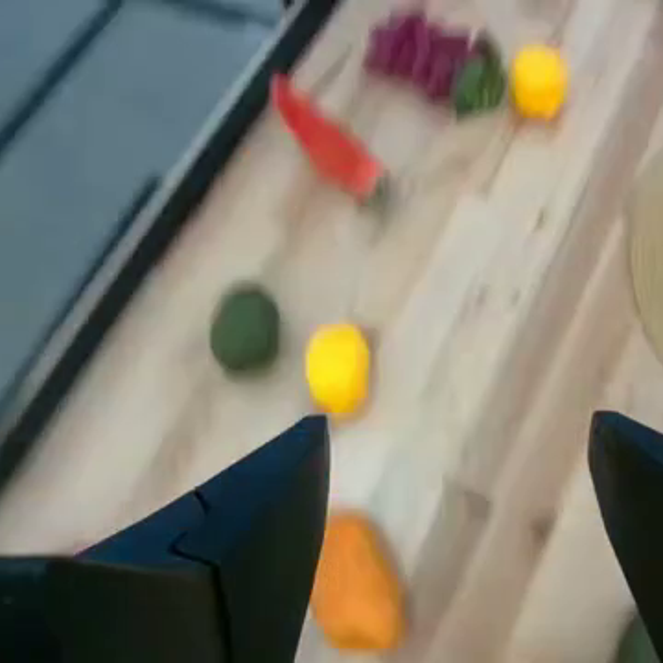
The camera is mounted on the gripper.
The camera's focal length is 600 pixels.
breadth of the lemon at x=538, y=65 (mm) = 46
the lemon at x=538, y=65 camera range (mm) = 521
